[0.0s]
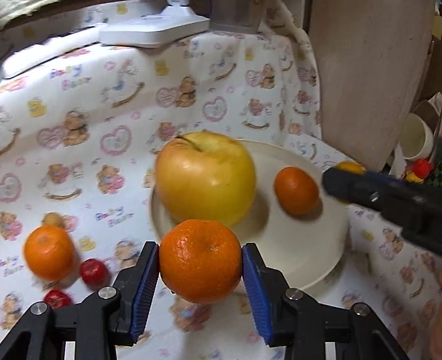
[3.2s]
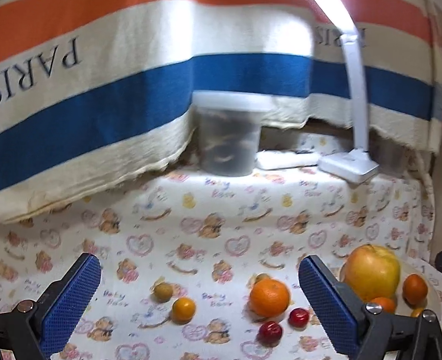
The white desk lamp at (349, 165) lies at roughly 34 cm from the camera.
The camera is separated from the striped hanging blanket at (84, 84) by 20 cm.
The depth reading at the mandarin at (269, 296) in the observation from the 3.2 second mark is 24 cm.
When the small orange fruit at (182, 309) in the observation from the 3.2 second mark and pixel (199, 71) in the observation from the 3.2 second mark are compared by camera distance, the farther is pixel (199, 71) in the observation from the 3.2 second mark.
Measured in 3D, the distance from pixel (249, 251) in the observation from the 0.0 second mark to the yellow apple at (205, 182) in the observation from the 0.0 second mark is 7 cm.
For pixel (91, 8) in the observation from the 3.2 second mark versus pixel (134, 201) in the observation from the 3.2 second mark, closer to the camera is pixel (91, 8) in the observation from the 3.2 second mark.
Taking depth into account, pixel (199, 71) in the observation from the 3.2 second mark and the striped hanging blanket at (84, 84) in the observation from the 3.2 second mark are 16 cm apart.
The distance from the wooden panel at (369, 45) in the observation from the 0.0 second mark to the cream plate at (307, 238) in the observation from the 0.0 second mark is 29 cm.
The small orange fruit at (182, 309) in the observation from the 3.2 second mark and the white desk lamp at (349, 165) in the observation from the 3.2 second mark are 32 cm apart.
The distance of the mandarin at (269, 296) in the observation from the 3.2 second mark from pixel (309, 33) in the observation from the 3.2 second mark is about 36 cm.
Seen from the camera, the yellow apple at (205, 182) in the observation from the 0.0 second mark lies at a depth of 17 cm.
